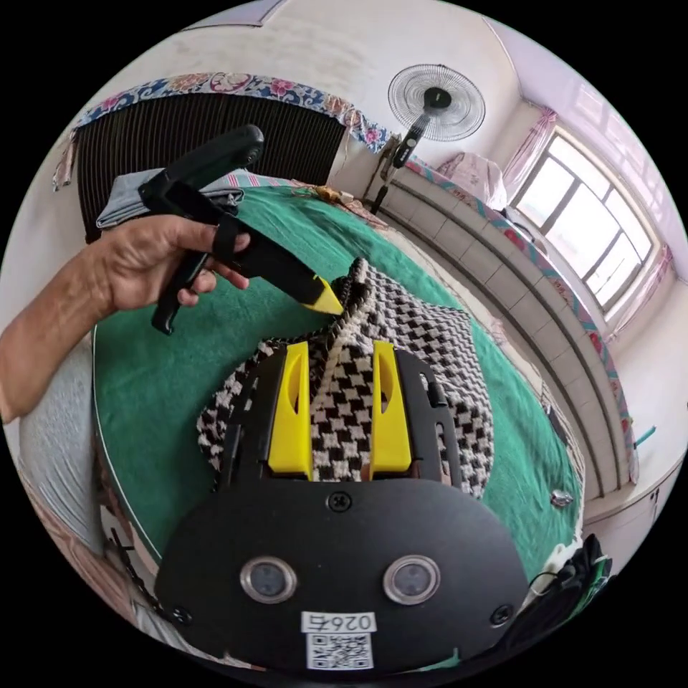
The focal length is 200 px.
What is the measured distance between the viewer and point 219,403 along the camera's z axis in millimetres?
181

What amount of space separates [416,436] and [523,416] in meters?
0.545

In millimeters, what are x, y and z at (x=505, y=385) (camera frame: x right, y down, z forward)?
(402, 91, 414)

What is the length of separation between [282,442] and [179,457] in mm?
181

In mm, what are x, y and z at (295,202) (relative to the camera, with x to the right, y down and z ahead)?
(-187, -534, 609)

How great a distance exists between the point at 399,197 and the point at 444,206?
0.334 metres

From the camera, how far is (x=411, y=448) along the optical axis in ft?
0.216

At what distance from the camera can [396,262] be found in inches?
21.56

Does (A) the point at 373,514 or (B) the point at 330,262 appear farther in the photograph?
(B) the point at 330,262

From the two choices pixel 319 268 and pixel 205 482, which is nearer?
pixel 205 482

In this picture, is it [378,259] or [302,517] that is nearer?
[302,517]

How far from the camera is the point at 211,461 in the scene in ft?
0.501

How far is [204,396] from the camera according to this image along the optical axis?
18.6 cm

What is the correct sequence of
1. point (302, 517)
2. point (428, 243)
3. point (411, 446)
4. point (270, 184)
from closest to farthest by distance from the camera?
point (302, 517)
point (411, 446)
point (270, 184)
point (428, 243)

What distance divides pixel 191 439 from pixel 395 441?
0.209 metres

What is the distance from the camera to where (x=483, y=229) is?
3.046 ft

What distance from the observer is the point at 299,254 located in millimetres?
424

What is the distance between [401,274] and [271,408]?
529 millimetres

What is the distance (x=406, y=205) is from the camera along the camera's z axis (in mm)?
1161

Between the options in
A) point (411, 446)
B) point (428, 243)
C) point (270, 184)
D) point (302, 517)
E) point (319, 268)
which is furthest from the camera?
point (428, 243)

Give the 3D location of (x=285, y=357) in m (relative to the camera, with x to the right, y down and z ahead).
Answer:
(-0.032, 0.004, 0.102)

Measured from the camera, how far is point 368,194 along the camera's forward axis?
1308mm

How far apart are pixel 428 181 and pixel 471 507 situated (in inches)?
61.90
